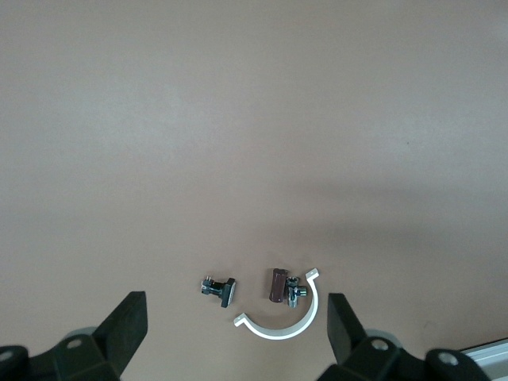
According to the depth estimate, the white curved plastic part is 0.632 m from the camera.
